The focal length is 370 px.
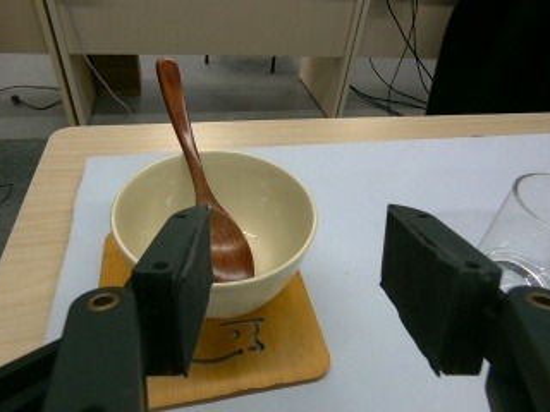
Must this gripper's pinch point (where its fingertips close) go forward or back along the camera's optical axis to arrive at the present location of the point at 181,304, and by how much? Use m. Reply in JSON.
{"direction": "back", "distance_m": 0.043}

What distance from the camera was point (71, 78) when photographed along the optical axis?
146.4 cm

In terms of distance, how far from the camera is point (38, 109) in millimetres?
1697

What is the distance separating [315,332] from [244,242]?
73 mm

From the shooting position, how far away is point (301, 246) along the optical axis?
0.728 ft

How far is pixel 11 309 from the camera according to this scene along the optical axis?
0.25m

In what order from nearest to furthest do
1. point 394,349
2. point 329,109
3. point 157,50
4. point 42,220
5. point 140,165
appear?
point 394,349
point 42,220
point 140,165
point 157,50
point 329,109

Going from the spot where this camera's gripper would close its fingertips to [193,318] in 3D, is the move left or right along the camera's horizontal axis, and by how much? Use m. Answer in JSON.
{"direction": "left", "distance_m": 0.025}

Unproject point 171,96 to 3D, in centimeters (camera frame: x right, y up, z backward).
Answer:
(-7.5, 7.8, -26.6)

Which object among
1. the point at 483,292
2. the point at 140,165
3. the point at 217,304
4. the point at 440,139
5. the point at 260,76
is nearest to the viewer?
the point at 483,292

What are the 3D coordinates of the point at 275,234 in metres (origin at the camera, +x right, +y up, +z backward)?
(0.000, -0.020, -0.267)

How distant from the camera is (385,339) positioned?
0.25 meters

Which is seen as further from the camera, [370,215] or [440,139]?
[440,139]

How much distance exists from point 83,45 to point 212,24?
0.50 meters

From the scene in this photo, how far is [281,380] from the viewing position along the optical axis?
0.705 feet

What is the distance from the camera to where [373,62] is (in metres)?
2.46

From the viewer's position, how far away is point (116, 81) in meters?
1.85

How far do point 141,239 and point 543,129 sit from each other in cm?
59.5

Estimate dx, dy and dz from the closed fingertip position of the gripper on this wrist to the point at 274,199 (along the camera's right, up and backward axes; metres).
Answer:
(-0.008, 0.012, -0.154)

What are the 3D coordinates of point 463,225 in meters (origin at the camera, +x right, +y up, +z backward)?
(0.171, -0.018, -0.342)

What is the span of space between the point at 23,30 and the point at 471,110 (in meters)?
1.76

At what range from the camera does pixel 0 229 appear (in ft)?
3.69

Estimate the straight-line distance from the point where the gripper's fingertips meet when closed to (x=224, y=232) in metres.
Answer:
0.14

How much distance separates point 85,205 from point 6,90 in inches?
78.07

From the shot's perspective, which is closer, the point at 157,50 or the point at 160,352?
the point at 160,352

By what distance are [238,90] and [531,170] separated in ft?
6.00

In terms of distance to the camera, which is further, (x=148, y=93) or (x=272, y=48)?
(x=148, y=93)
